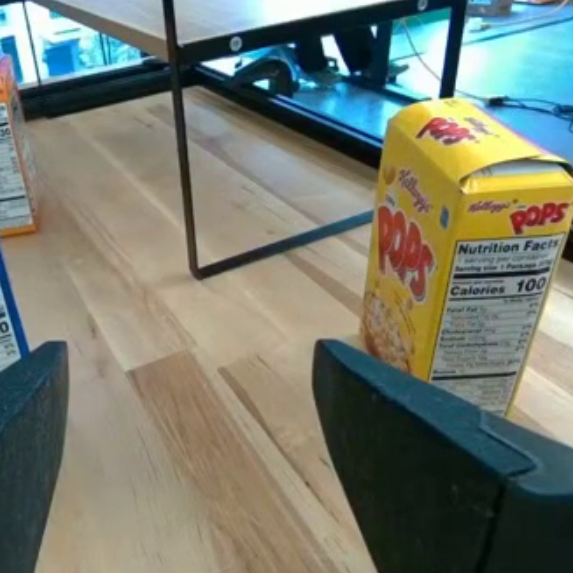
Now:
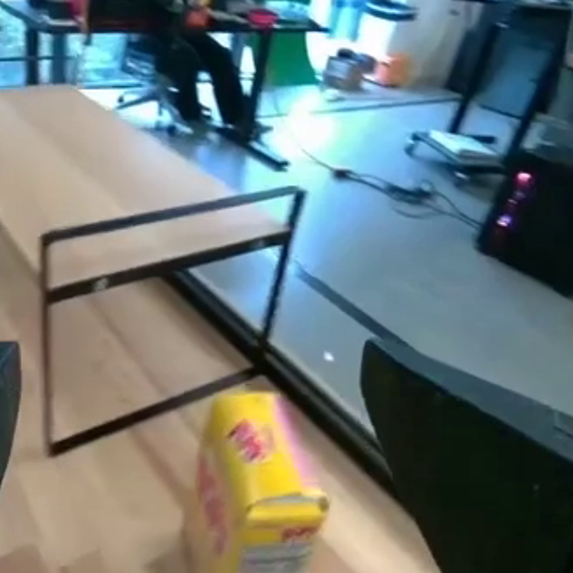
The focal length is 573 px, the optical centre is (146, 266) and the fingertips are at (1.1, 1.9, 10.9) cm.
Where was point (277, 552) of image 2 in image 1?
[507, 257]
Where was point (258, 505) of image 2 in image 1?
[475, 176]
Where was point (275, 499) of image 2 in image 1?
[499, 167]
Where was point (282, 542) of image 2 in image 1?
[514, 237]
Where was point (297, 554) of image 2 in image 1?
[535, 263]
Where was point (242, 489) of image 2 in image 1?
[448, 167]
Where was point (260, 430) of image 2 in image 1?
[461, 121]
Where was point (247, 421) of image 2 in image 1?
[441, 118]
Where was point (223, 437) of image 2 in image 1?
[411, 140]
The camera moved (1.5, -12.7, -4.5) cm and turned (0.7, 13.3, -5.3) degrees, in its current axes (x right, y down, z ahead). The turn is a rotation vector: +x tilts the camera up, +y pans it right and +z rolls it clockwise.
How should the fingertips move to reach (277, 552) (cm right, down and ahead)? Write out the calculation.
Match in image 1: (507, 257)
Lens distortion: small
Without the rotation = (507, 257) rotated by (-0.7, -13.3, 5.3) degrees = (342, 289)
Shift in y = 289 - 552 = -263 px
Pixels from centre = 289 - 266 = 23 px
Depth = (focal length * move down - pixels from centre * move ahead) / shift = (573 * (-12.7) - 23 * (-4.5)) / (-263) = (-7277.1 - (-103.5)) / (-263) = -7173.6 / (-263) = 27.3 cm
Right of the camera ≈ 6.3 cm
Down from the camera ≈ 13.8 cm
From the fingertips = (right, down, depth) - fingertips = (6.3, 13.8, 27.3) - (1.1, 1.9, 10.9) = (5.2, 11.9, 16.4) cm
Between the fingers? no
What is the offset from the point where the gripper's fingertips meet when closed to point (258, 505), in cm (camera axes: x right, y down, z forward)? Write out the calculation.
Match in image 1: (475, 176)
Lens distortion: small
Without the rotation = (475, 176) rotated by (-0.7, -13.3, 5.3) degrees = (322, 213)
Shift in y = 213 - 505 = -292 px
Pixels from centre = 213 - 266 = -53 px
Depth = (focal length * move down - pixels from centre * move ahead) / shift = (573 * (-12.7) - (-53) * (-4.5)) / (-292) = (-7277.1 - 238.5) / (-292) = -7515.6 / (-292) = 25.7 cm
Right of the camera = (x - centre x) * depth / focal length = (258 - 146) * 25.7 / 573 = 5.0 cm
Down from the camera = (y - centre y) * depth / focal length = (505 - 266) * 25.7 / 573 = 10.7 cm
From the fingertips = (right, down, depth) - fingertips = (5.0, 10.7, 25.7) - (1.1, 1.9, 10.9) = (3.9, 8.8, 14.8) cm
Between the fingers? no
